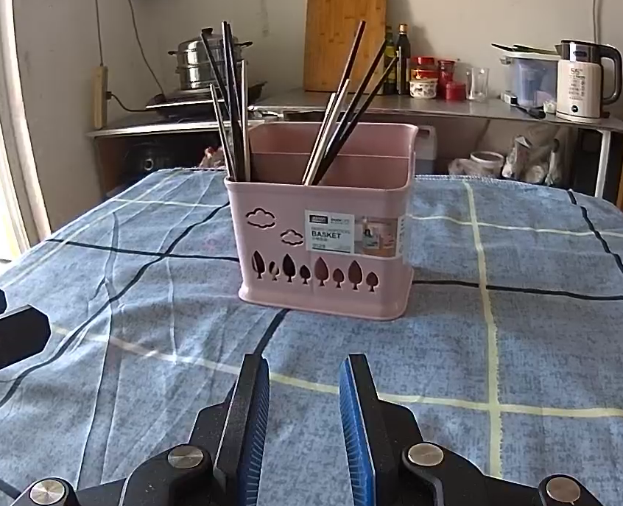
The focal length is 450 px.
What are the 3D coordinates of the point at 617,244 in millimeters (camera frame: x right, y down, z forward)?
(362, -11, 448)

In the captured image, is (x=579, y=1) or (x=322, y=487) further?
(x=579, y=1)

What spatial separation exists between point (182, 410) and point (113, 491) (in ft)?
0.706

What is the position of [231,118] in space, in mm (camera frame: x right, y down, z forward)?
(-66, -112, 362)

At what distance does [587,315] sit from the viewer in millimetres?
332

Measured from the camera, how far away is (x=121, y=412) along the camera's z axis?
10.63 inches

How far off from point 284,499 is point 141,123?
1505 mm

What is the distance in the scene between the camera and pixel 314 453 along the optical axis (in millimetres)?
240

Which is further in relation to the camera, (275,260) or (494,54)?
(494,54)

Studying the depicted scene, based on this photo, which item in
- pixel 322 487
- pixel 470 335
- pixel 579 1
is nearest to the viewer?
pixel 322 487

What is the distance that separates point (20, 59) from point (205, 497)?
154.0 cm

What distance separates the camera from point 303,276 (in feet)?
1.224

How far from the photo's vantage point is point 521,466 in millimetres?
214

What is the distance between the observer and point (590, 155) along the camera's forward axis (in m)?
1.352

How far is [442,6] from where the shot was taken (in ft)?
4.744

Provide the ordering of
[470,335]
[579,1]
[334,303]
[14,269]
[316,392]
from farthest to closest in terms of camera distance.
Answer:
1. [579,1]
2. [14,269]
3. [334,303]
4. [470,335]
5. [316,392]

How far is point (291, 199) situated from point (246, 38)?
5.238 feet

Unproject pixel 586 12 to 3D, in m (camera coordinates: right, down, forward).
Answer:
(1.031, -0.896, 1.285)

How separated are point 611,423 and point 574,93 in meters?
1.158

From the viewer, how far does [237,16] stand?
1.650 meters

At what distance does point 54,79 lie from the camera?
1.276 meters

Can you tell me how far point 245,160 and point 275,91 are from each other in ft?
4.894

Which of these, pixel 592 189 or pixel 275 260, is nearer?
pixel 275 260
